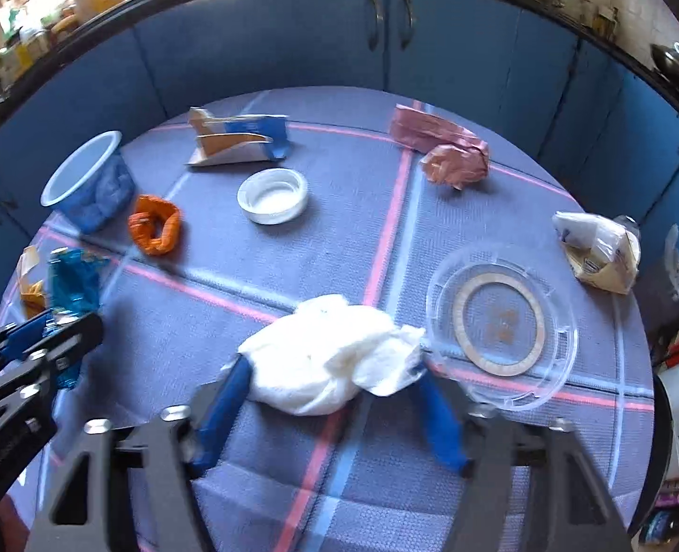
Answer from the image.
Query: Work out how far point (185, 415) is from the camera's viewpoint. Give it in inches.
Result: Approximately 2.7 in
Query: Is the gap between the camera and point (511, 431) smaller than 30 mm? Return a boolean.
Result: False
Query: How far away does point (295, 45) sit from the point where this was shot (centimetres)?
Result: Approximately 32.6 cm
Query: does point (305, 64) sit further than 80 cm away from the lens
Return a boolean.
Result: False
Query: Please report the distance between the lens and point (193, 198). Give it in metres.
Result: Approximately 0.183 m
